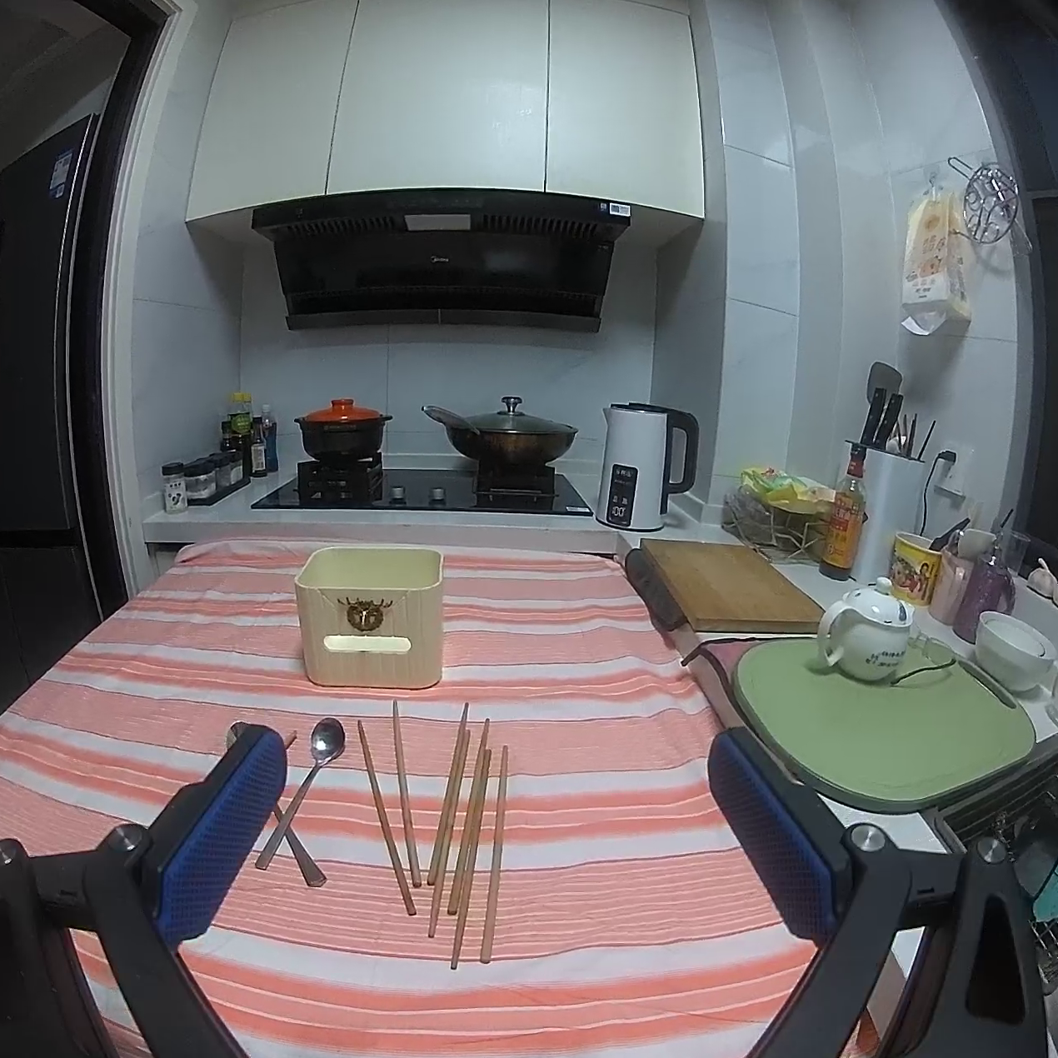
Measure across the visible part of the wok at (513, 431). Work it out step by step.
Actual size ~ 29.7 cm
Edges: (447, 430), (577, 432)
Size in the image = sqrt((577 - 447)**2 + (432 - 430)**2) = 130 px
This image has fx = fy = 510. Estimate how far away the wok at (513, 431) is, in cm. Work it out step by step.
Depth = focal length * actual size / size in the image = 510 * 29.7 / 130 = 116.5 cm
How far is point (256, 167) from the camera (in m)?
0.820
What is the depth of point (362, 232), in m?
1.039
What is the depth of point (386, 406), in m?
1.429
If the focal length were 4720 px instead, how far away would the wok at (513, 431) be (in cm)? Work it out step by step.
Depth = focal length * actual size / size in the image = 4720 * 29.7 / 130 = 1078.3 cm
